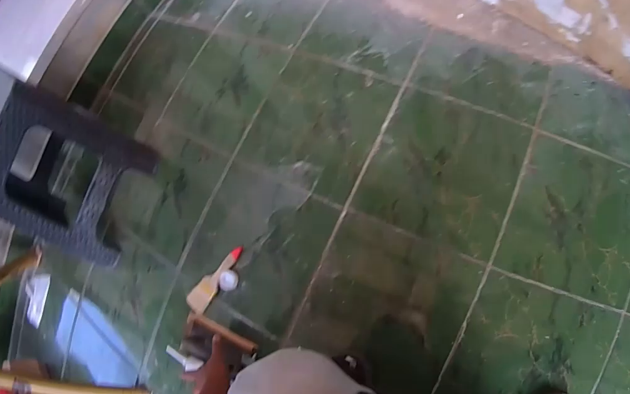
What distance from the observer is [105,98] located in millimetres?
1096

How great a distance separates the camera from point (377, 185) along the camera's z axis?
77.2 cm

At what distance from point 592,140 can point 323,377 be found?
712 millimetres

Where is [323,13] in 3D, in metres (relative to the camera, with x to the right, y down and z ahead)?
(0.007, -0.479, 0.934)

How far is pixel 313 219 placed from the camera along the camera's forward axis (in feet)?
2.618

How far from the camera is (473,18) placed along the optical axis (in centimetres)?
76.7

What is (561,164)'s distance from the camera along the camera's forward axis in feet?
2.165

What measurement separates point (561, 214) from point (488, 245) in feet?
0.533

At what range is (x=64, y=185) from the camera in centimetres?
108.3

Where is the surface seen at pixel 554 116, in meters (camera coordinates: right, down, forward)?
(0.497, -0.163, 0.684)

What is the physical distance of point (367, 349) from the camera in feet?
2.265

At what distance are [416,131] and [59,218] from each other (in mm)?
1160

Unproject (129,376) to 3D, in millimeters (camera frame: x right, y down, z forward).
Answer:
(-496, 463, 834)

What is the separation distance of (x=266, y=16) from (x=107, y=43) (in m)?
0.554

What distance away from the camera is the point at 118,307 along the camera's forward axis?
3.025 ft

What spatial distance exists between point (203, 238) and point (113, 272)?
12.66 inches

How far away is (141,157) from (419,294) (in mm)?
797

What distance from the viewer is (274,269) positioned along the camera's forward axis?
79.7 centimetres
